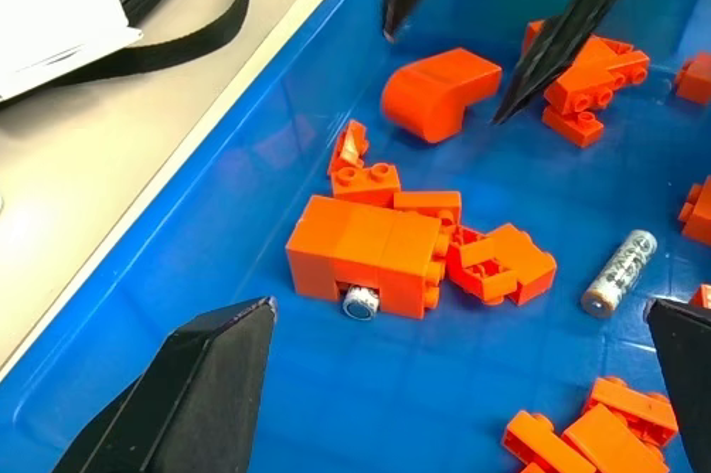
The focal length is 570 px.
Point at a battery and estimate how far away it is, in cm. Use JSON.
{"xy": [619, 276], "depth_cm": 22.2}
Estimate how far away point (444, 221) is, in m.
0.24
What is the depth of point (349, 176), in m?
0.25
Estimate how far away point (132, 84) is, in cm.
32.5
